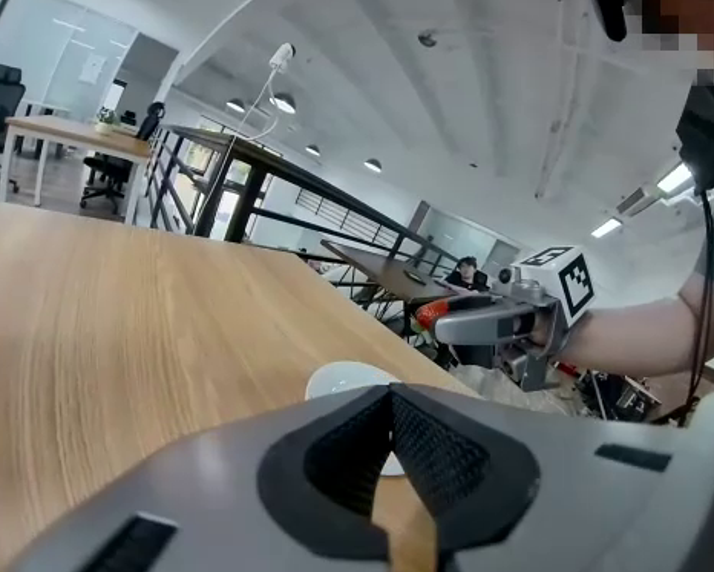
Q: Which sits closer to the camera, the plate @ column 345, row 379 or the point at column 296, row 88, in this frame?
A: The plate @ column 345, row 379
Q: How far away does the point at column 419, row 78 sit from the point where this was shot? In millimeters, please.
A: 3113 mm
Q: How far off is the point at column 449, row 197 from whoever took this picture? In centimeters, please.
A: 566.8 cm
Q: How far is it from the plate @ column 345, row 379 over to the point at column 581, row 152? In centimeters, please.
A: 444.7 cm
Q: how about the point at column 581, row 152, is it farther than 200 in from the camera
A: No
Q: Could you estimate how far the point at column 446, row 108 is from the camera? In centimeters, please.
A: 356.2 cm
